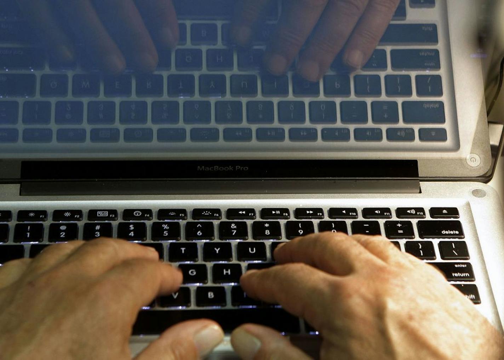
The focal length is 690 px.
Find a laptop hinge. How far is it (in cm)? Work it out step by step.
Position in the image: (210, 188)
Edges: (20, 191), (419, 185)
Size in the image = √((419 − 20)² + (191 − 185)²) = 399 px
Actual size ≈ 22.7 cm
Depth = focal length × actual size / size in the image = 690 × 22.7 / 399 = 39.3 cm
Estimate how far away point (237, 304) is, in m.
0.35
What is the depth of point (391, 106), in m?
0.39
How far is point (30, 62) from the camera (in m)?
0.38
